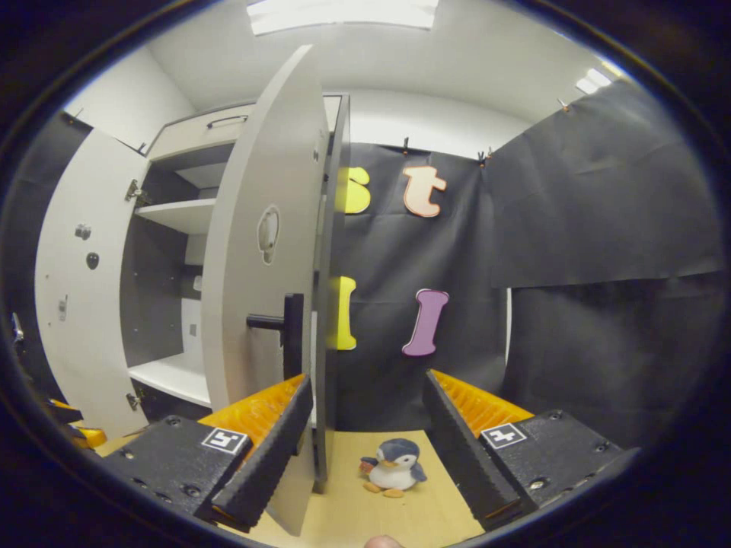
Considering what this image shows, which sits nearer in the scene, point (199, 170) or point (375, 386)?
point (199, 170)

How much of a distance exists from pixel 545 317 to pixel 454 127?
132.2 centimetres

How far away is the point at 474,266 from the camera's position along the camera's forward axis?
0.91m

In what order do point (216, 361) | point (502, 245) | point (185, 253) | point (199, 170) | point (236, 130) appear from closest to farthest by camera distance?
1. point (216, 361)
2. point (236, 130)
3. point (199, 170)
4. point (185, 253)
5. point (502, 245)

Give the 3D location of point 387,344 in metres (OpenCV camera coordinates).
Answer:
(0.084, 0.304, 0.892)

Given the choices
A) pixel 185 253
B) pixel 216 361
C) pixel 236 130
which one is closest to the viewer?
pixel 216 361

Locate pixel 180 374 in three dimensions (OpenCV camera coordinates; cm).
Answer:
(-49.1, 30.2, 45.5)

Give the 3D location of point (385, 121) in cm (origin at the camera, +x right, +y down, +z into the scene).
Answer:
(12.4, -100.2, 114.9)

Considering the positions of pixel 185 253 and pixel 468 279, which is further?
pixel 468 279

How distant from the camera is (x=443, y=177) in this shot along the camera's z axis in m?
0.96

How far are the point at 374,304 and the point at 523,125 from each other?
2056mm

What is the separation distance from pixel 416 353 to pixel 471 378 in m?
0.28

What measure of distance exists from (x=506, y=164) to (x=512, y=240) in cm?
37.1

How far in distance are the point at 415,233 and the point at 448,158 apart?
19.17 inches

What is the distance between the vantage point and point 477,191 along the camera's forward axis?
0.95 meters

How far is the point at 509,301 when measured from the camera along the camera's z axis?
2.842 feet

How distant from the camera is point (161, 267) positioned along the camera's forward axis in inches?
20.18

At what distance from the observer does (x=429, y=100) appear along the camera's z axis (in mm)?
1281

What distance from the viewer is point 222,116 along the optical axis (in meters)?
0.40

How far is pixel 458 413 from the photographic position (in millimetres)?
88

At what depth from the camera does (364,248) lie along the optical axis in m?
0.93

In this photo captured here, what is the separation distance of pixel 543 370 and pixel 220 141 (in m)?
1.14

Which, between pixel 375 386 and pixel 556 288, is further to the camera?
pixel 375 386
